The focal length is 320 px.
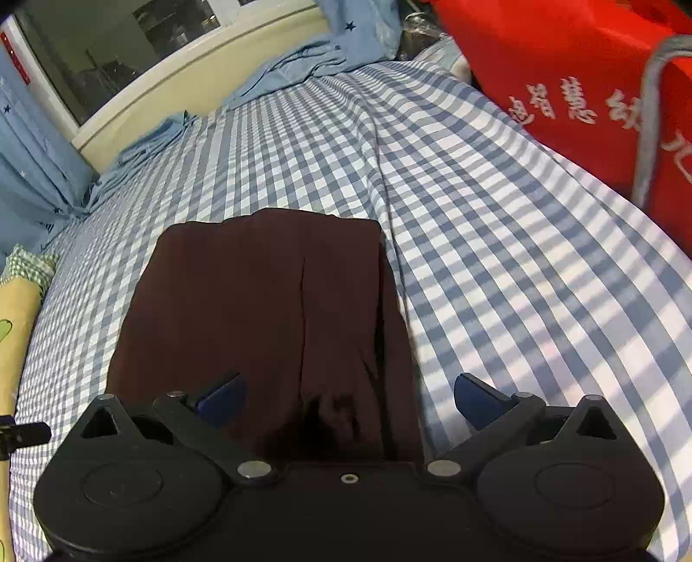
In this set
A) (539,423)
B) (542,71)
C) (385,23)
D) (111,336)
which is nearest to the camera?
(539,423)

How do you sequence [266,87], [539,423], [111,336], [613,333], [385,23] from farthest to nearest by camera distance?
[266,87] > [385,23] > [111,336] > [613,333] > [539,423]

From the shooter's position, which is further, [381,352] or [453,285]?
[453,285]

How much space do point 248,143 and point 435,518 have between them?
0.727 meters

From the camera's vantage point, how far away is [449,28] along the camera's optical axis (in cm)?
33.9

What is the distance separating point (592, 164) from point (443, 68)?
426 mm

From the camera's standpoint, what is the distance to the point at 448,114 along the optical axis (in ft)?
1.405

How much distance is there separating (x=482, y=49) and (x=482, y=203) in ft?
0.726

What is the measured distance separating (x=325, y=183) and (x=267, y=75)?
31.72 inches

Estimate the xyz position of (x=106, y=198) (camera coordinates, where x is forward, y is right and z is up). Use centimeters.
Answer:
(90.3, -90.3, 37.0)

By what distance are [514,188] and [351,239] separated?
0.630 feet

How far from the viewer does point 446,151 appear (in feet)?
1.255

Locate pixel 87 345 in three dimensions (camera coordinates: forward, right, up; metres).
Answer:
(0.421, -0.458, -0.082)

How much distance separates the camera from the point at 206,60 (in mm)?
860

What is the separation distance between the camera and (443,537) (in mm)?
39

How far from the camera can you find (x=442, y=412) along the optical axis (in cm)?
21.5

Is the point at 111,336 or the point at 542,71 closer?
the point at 542,71

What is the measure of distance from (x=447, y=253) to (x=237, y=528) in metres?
0.286

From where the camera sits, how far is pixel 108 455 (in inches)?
1.90

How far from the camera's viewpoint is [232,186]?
0.516 m

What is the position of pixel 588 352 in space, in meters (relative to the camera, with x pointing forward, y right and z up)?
(0.195, 0.181, -0.041)

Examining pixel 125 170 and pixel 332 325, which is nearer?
pixel 332 325

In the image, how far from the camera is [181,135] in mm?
938
